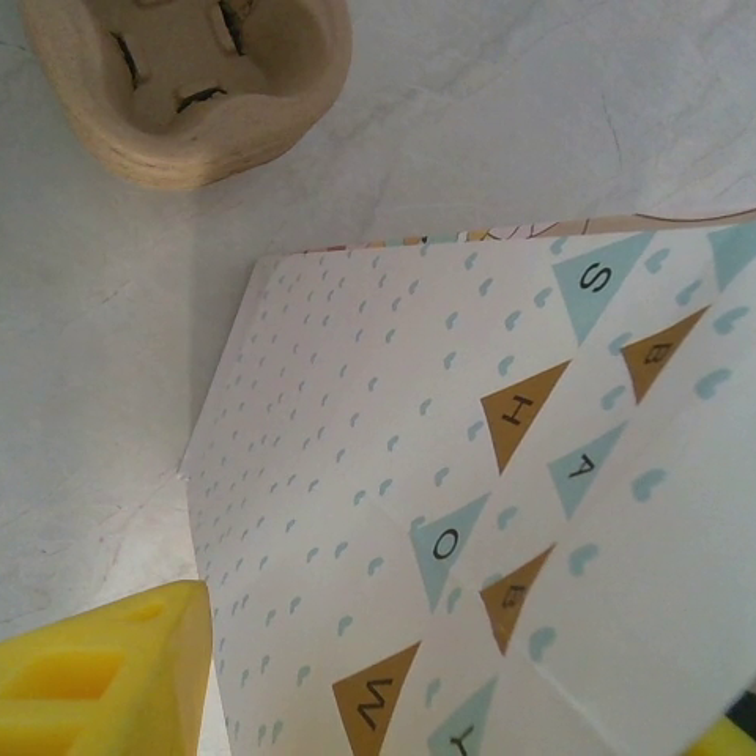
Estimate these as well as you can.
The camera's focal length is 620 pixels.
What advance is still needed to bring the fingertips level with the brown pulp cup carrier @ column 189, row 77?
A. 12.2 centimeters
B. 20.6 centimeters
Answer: B
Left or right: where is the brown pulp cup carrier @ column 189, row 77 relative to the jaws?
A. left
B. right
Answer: A
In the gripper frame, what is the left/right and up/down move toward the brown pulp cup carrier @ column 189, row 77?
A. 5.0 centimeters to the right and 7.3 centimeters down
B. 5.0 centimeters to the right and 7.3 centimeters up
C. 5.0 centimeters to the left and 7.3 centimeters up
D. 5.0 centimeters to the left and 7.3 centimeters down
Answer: C
